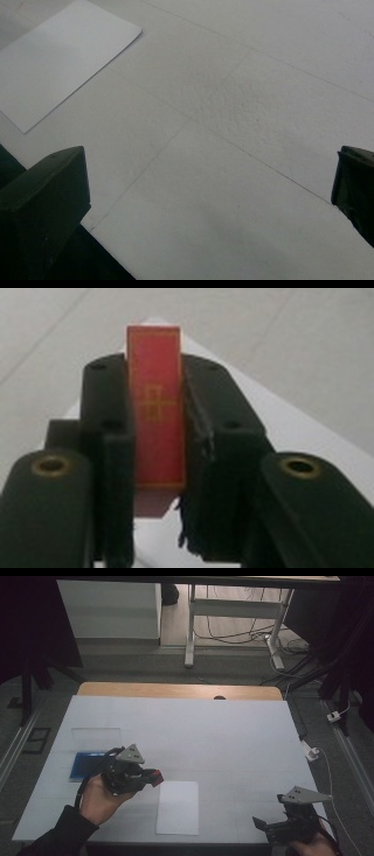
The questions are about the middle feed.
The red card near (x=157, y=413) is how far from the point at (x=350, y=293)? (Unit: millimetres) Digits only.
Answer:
234
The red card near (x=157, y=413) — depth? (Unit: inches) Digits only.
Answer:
4.1
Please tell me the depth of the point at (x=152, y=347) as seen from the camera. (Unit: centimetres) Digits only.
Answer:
11.0
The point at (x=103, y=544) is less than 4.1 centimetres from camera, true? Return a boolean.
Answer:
false
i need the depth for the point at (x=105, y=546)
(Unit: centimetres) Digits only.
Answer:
8.7
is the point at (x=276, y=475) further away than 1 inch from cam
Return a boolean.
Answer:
true
